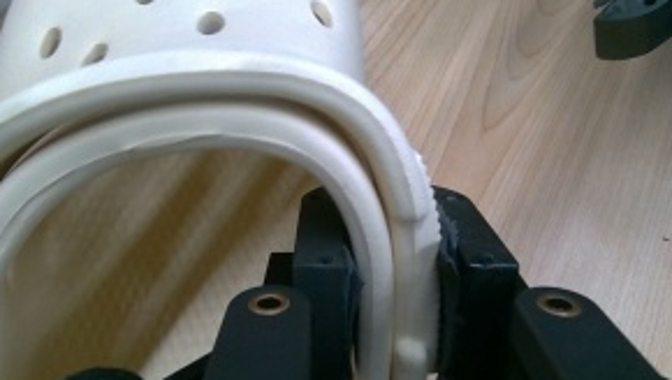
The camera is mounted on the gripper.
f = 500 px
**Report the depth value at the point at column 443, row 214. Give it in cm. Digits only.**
9.6

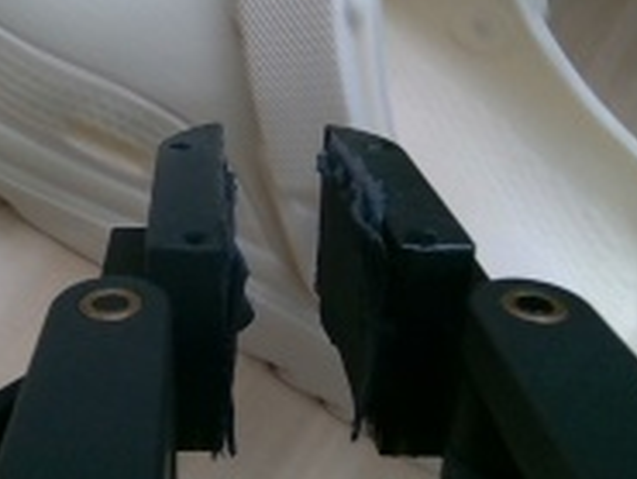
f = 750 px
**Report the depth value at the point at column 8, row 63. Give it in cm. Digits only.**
14.2

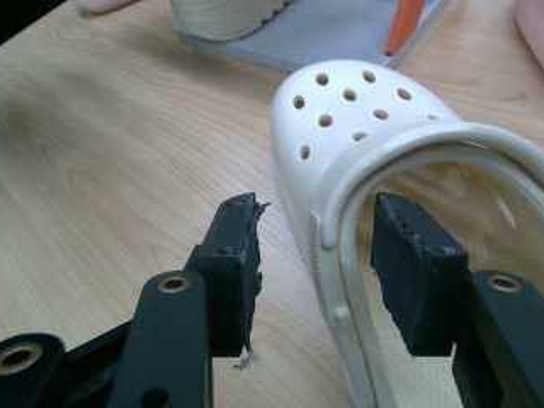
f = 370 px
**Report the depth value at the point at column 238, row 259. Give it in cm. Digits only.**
7.5

